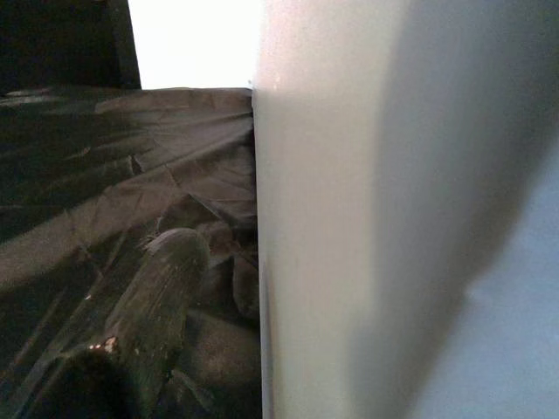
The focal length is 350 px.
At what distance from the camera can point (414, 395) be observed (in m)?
0.058

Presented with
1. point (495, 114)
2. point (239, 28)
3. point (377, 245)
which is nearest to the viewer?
point (495, 114)

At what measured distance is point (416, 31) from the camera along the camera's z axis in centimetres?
6.0

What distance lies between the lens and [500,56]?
46 millimetres

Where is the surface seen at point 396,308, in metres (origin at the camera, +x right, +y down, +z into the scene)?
(0.021, 0.018, 0.063)

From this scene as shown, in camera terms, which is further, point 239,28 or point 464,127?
point 239,28

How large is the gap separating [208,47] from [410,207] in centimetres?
58.9

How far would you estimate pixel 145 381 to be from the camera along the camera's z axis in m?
0.064

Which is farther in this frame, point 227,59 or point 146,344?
point 227,59

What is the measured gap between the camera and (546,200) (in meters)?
0.043

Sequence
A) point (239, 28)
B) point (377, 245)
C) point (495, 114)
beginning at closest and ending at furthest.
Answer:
point (495, 114) < point (377, 245) < point (239, 28)

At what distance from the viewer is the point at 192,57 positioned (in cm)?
57.9

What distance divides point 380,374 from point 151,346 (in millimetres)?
43

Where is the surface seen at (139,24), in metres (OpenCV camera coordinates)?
(-0.223, -0.285, 0.554)

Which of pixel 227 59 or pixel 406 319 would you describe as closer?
pixel 406 319

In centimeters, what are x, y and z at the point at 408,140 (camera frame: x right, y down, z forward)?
(2.3, -1.1, 6.2)

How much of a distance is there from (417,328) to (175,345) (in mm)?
51

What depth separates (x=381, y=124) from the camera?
0.069 meters

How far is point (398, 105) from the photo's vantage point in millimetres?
65

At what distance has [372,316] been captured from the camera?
68 mm

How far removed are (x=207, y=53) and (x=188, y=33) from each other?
4.1 centimetres

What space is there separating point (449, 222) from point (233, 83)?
1.942ft

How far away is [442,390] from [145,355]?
51 mm
